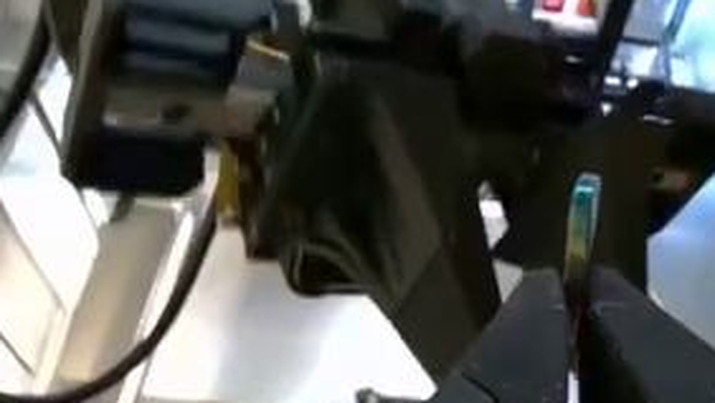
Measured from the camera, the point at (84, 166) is twenty centimetres away.
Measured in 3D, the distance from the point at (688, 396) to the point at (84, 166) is sixteen centimetres.
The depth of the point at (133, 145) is twenty centimetres.
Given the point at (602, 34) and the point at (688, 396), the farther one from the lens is the point at (602, 34).
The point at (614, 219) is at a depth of nineteen centimetres.
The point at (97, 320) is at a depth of four hundred forty-seven centimetres.
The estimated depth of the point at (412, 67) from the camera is twenty centimetres.
